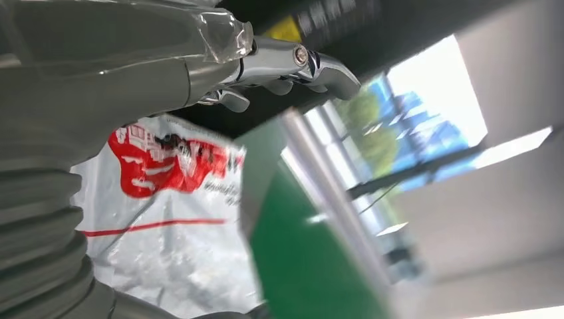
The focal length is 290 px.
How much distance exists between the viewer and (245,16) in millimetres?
307

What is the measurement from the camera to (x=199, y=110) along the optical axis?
38.0 centimetres

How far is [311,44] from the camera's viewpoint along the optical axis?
308mm
